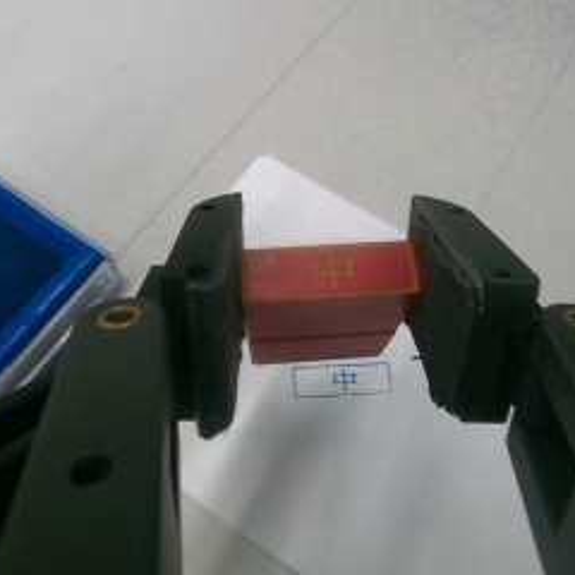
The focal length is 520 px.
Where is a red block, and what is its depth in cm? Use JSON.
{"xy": [329, 295], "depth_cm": 9.0}
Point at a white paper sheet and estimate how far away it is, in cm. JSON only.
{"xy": [365, 485], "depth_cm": 14.7}
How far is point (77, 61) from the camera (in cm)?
20.2
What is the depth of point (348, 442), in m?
0.151
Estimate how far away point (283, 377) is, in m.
0.158
